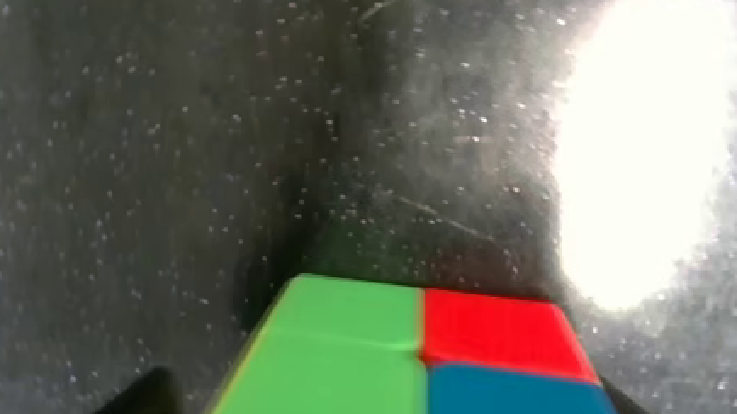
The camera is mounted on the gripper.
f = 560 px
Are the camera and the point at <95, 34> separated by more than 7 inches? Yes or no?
no
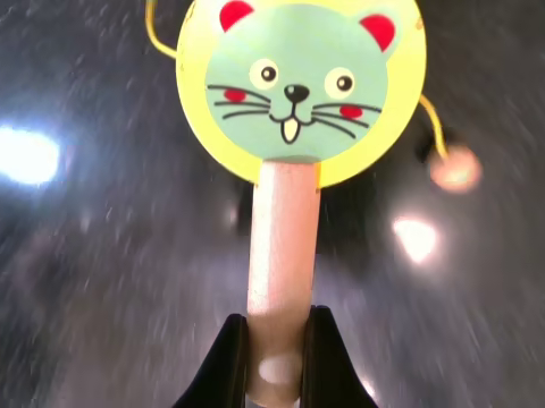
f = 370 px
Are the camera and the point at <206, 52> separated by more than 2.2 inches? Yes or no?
yes
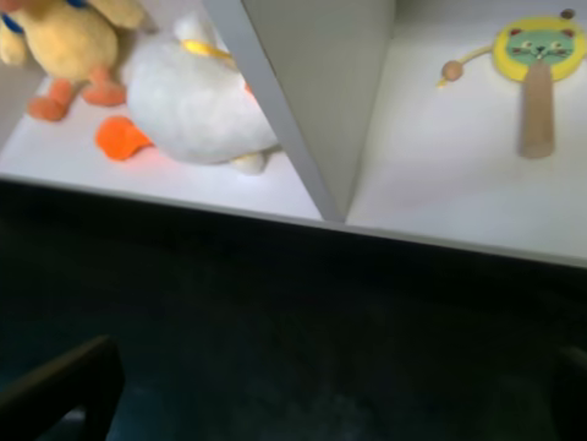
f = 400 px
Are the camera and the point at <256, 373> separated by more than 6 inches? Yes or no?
yes
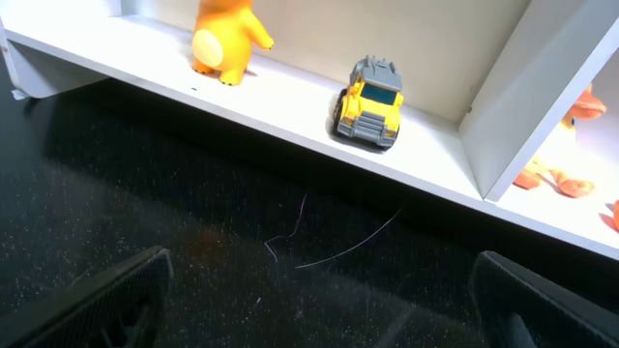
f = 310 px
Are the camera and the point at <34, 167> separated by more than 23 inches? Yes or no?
no
